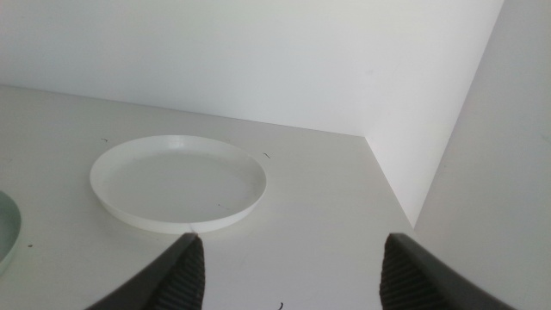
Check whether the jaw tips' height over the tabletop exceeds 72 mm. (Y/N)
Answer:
Y.
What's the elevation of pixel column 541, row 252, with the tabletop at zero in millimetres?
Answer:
0 mm.
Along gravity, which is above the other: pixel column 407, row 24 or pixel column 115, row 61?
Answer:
Pixel column 407, row 24.
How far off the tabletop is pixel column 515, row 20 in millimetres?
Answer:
221 mm.
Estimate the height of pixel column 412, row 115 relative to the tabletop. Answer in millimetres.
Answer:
51 mm.
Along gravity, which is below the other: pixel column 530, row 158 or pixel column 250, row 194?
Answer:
Pixel column 250, row 194.
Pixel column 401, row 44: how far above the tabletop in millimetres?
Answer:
160 mm.
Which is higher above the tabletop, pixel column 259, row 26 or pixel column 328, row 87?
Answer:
Pixel column 259, row 26.
